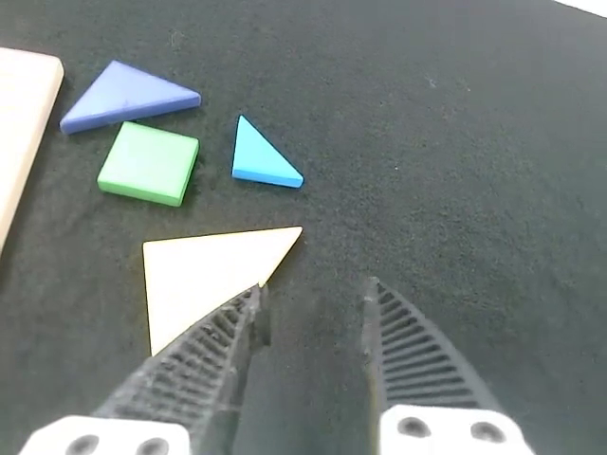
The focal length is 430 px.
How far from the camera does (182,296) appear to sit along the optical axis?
0.177 meters

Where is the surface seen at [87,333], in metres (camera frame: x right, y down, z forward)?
(-0.079, 0.042, 0.163)

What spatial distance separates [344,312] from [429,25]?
21.9 centimetres

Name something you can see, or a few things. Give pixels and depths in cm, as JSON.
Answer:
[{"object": "yellow triangle", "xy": [200, 266], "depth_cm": 18.4}]

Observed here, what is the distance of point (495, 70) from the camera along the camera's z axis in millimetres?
293

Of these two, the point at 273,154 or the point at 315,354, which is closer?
the point at 315,354

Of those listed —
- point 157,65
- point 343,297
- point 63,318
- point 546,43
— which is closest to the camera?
point 63,318

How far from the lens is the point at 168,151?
0.200m

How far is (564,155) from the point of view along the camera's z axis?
269 millimetres

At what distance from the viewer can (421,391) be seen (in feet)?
0.286

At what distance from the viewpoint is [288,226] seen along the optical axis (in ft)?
0.665

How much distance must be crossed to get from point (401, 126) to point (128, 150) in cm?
14.8

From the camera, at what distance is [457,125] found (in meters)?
0.260

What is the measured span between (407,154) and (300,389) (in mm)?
139

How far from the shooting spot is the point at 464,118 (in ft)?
0.866

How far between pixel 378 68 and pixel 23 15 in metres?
0.199

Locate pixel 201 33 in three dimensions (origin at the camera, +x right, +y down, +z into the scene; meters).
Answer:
(-0.055, -0.107, 0.246)

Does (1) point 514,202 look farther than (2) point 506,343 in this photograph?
Yes
